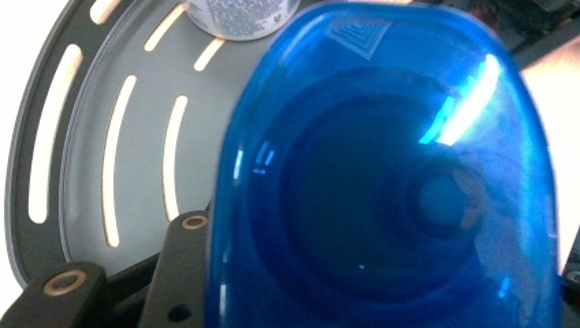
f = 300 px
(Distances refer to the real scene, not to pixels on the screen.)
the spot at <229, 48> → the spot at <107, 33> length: 87 millimeters
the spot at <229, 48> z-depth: 213 millimeters
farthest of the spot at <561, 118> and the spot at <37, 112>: the spot at <561, 118>
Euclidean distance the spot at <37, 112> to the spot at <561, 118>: 343 millimeters
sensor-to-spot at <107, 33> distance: 209 millimeters
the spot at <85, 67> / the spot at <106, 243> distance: 121 millimeters
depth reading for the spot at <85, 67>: 202 millimeters
